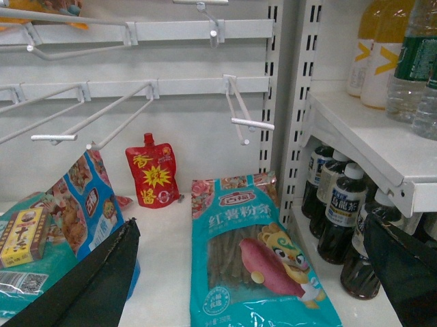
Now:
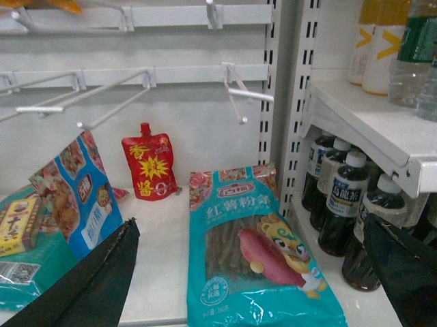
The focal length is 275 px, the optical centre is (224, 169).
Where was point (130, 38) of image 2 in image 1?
[134, 51]
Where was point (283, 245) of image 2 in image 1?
[283, 255]
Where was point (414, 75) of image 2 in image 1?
[410, 92]
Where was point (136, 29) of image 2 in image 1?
[140, 43]
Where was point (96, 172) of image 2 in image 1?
[102, 185]
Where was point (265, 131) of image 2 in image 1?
[266, 140]
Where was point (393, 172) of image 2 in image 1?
[389, 190]
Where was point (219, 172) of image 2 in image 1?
[221, 179]
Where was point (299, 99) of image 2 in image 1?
[299, 110]
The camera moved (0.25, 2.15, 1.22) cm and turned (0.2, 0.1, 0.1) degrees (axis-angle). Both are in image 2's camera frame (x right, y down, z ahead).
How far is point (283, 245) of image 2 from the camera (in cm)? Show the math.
Match in image 1: (283, 255)
Lens distortion: small
Corrected for the turn = (283, 255) rotated by (-0.2, -0.1, -0.1) degrees = (283, 256)
Parallax in y = 256 - 245 = 11 px
Pixels from centre = 256 - 169 = 87 px
Depth = (focal length × move down - pixels from centre × move ahead) / parallax = (275 × 2.15 - 87 × 1.22) / 11 = (591.25 - 106.14) / 11 = 485.11 / 11 = 44.1 cm
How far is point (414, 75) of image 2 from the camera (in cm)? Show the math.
Match in image 1: (410, 92)
Lens distortion: small
Corrected for the turn = (410, 92) rotated by (-0.2, -0.1, -0.1) degrees = (409, 93)
Parallax in y = 93 - 75 = 18 px
Pixels from centre = 93 - 169 = -76 px
Depth = (focal length × move down - pixels from centre × move ahead) / parallax = (275 × 2.15 - (-76) × 1.22) / 18 = (591.25 - (-92.72)) / 18 = 683.97 / 18 = 38.0 cm
